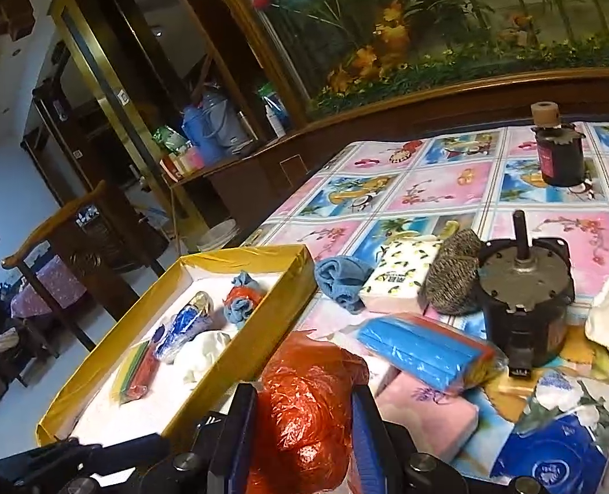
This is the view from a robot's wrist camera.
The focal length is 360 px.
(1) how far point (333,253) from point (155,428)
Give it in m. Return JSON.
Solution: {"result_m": 0.27}
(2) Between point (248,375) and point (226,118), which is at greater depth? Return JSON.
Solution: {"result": "point (226,118)"}
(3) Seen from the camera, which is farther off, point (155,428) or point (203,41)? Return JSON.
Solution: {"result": "point (203,41)"}
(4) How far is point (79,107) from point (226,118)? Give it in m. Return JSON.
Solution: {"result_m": 2.97}
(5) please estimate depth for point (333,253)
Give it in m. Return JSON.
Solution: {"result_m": 0.42}
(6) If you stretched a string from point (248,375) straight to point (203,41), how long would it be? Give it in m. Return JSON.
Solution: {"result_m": 1.84}
